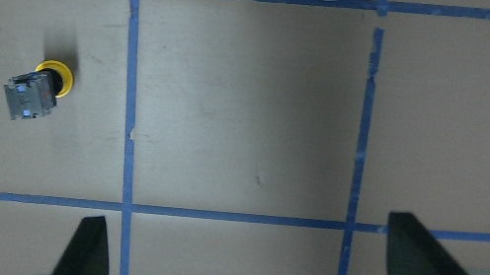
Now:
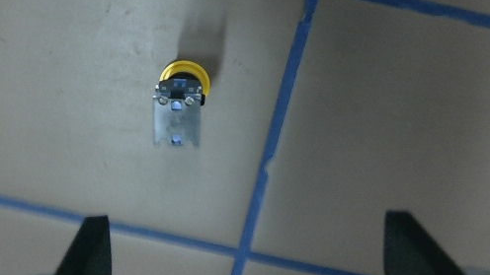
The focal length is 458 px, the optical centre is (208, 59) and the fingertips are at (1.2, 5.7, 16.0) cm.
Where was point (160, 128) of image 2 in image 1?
[13, 107]
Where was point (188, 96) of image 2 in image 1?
[31, 81]
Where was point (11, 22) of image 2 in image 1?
out of view
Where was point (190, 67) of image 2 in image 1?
[54, 64]
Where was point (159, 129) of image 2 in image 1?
[12, 108]
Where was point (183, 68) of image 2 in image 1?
[48, 66]
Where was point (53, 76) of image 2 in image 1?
out of view
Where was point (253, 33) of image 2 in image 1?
[97, 31]
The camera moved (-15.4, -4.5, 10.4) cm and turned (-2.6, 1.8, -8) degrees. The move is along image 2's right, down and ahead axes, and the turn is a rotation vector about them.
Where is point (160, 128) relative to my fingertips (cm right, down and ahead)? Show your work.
Match in image 1: (13, 107)
Lens distortion: small
With the camera's turn undone = (13, 107) rotated by (2.6, -1.8, 8) degrees = (-7, 58)
Parallax in x = -7 - 160 = -167 px
Pixels from centre = -7 - 208 = -215 px
Depth = (focal length × move right - pixels from centre × move ahead) / parallax = (458 × (-15.4) - (-215) × 10.4) / (-167) = (-7053.2 - (-2236)) / (-167) = -4817.2 / (-167) = 28.8 cm
Right of the camera = (x - centre x) × depth / focal length = (160 - 208) × 28.8 / 458 = -3.0 cm
Down from the camera = (y - centre y) × depth / focal length = (128 - 59) × 28.8 / 458 = 4.3 cm
From the fingertips = (right, down, depth) - fingertips = (-3.0, 4.3, 28.8) - (1.2, 5.7, 16.0) = (-4.2, -1.4, 12.8) cm
Between the fingers? no
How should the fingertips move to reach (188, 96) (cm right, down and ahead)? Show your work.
Match in image 1: (31, 81)
Lens distortion: small
With the camera's turn undone = (31, 81) rotated by (2.6, -1.8, 8) degrees = (14, 34)
Parallax in x = 14 - 188 = -174 px
Pixels from centre = 14 - 208 = -194 px
Depth = (focal length × move right - pixels from centre × move ahead) / parallax = (458 × (-15.4) - (-194) × 10.4) / (-174) = (-7053.2 - (-2017.6)) / (-174) = -5035.6 / (-174) = 28.9 cm
Right of the camera = (x - centre x) × depth / focal length = (188 - 208) × 28.9 / 458 = -1.3 cm
Down from the camera = (y - centre y) × depth / focal length = (96 - 59) × 28.9 / 458 = 2.3 cm
From the fingertips = (right, down, depth) - fingertips = (-1.3, 2.3, 28.9) - (1.2, 5.7, 16.0) = (-2.5, -3.4, 12.9) cm
Between the fingers? no
